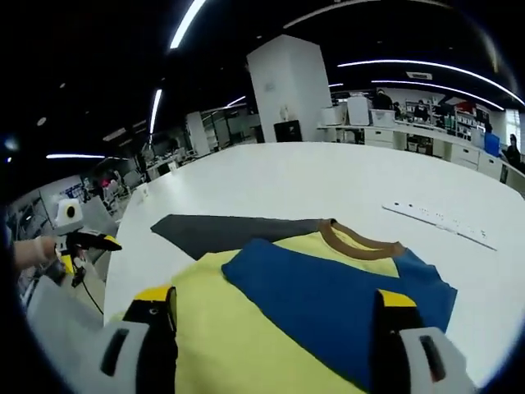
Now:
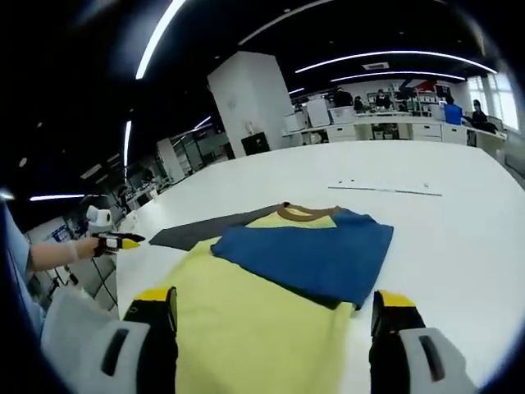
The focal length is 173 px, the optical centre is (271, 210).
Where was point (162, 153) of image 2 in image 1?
[190, 125]
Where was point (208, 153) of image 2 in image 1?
[237, 133]
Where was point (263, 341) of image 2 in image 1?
out of view
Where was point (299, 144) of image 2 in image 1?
[333, 140]
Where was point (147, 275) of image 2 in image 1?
[140, 275]
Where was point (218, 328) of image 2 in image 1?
[222, 393]
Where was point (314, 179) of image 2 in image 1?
[363, 190]
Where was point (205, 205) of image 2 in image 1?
[225, 194]
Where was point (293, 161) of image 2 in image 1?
[334, 159]
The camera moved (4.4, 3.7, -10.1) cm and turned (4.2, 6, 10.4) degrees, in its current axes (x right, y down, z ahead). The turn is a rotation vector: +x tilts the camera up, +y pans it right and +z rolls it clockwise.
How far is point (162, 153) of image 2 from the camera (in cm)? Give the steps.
Same point in image 1: (190, 125)
Lens distortion: too large to triangulate
Estimated depth: about 476.2 cm
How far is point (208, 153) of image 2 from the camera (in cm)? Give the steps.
Same point in image 1: (237, 133)
Lens distortion: too large to triangulate
Estimated depth: about 513.6 cm
